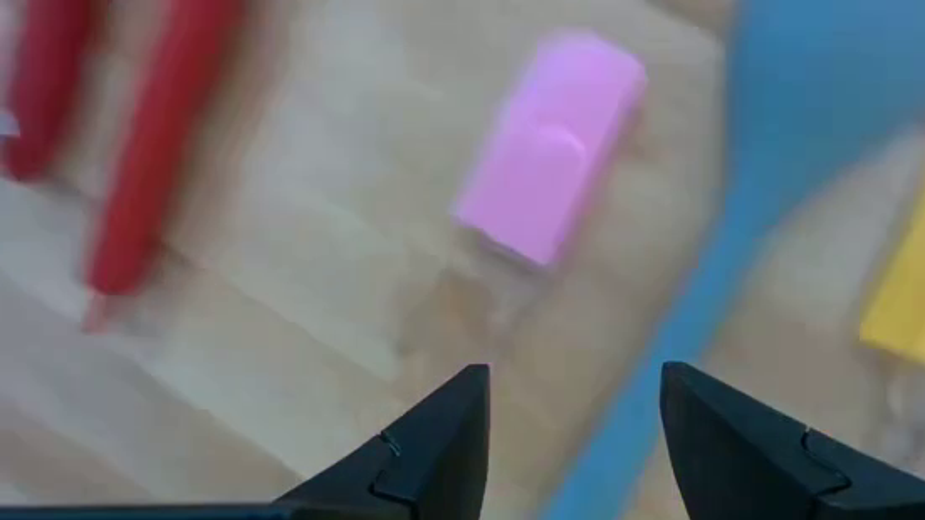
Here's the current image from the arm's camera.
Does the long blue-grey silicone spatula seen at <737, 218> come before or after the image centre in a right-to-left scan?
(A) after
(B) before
B
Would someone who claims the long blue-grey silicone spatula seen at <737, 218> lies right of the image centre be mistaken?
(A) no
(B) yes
A
